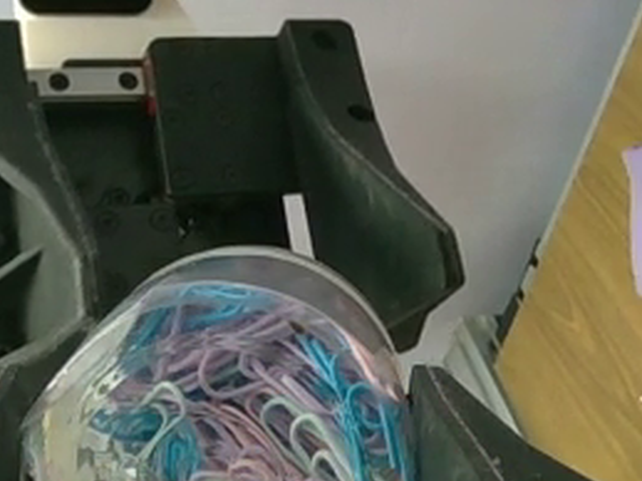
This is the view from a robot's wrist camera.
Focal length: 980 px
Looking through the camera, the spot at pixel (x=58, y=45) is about 29cm away.
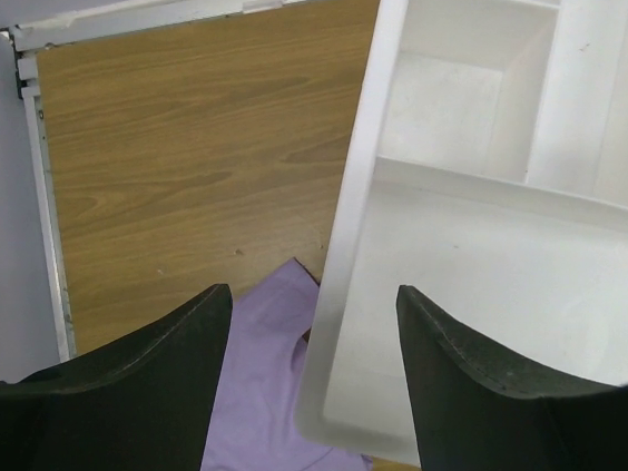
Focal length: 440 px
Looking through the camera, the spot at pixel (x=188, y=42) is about 42cm away.
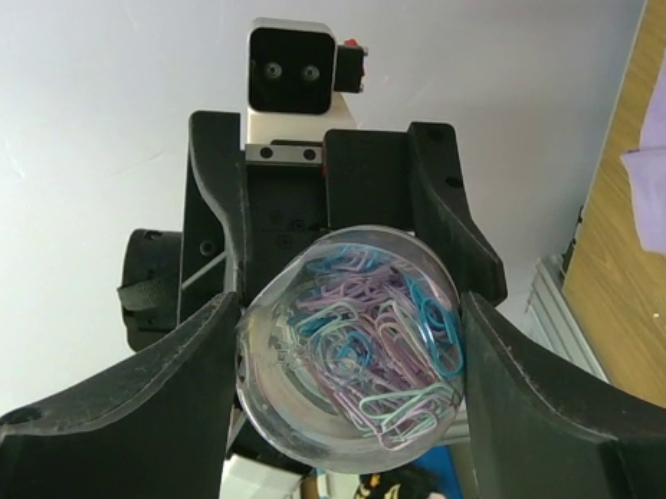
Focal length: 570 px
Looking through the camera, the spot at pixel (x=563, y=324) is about 60cm away.
